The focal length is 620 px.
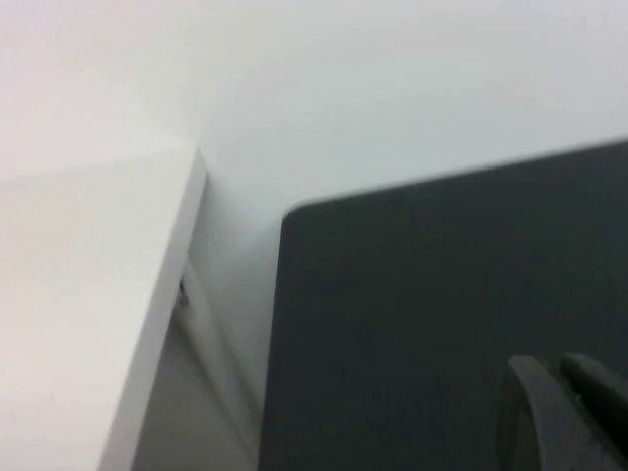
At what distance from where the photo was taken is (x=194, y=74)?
24.73 inches

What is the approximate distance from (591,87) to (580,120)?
3.6 cm

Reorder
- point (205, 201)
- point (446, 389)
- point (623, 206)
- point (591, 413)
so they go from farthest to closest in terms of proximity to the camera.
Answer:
point (205, 201), point (623, 206), point (446, 389), point (591, 413)

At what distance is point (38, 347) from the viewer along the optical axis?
21.13 inches

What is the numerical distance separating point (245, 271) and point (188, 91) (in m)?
0.242

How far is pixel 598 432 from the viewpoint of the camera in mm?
85

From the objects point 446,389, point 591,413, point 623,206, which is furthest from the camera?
point 623,206

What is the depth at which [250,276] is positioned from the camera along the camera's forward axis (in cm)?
78.3

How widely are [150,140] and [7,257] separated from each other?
19.1 cm

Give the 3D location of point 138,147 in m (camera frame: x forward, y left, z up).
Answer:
(0.680, 0.192, 0.096)

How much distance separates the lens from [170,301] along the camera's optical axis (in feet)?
1.885

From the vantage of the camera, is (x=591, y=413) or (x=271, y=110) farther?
(x=271, y=110)

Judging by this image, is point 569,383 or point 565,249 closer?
point 569,383

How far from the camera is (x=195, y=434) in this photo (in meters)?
0.875

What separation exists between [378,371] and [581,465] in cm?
39.4

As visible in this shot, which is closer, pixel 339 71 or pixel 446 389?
pixel 446 389

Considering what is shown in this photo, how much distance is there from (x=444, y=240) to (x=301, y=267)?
13.9 centimetres

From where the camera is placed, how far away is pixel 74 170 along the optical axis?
2.286 feet

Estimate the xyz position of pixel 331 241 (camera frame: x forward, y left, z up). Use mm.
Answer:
(626, -18, -6)

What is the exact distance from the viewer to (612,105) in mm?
643

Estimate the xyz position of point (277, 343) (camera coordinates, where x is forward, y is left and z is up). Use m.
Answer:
(0.521, 0.031, -0.092)

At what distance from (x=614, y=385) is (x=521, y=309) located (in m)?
0.397

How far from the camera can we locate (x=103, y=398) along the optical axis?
1.563ft
